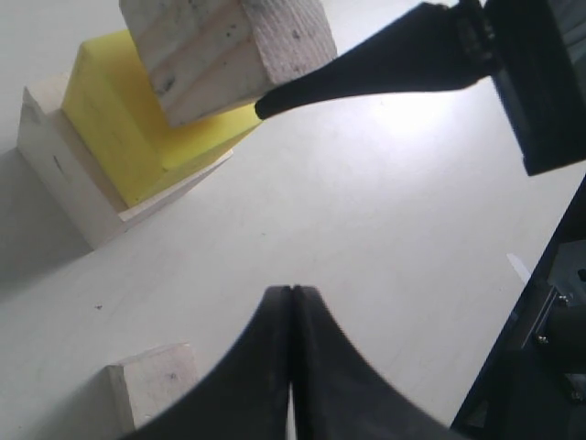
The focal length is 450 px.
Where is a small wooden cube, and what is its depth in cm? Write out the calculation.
Pixel: (149, 380)
Opposite edges: (115, 399), (196, 372)
Apparent size = sqrt((196 - 115)^2 + (399 - 372)^2) = 85 px
True size: about 4.8 cm
Distance from the camera = focal length * true size / apparent size = 450 * 4.8 / 85 = 25.4 cm
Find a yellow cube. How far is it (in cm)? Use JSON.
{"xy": [111, 104], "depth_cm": 18.5}
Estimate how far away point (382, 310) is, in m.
0.41
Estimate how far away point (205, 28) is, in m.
0.14
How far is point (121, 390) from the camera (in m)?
0.25
